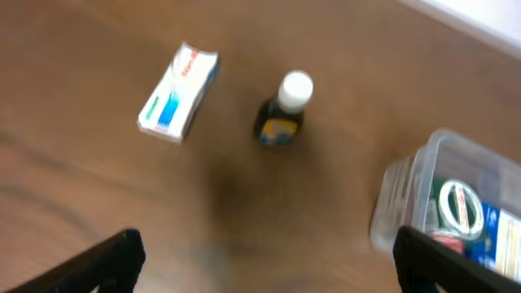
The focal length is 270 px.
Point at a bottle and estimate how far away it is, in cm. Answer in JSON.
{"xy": [279, 120], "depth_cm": 28.2}
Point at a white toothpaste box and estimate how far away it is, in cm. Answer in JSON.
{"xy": [176, 97], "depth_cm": 31.0}
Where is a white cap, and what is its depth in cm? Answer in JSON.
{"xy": [295, 90], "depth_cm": 24.5}
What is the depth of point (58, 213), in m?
0.271
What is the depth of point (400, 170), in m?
0.321
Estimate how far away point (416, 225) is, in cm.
23.5
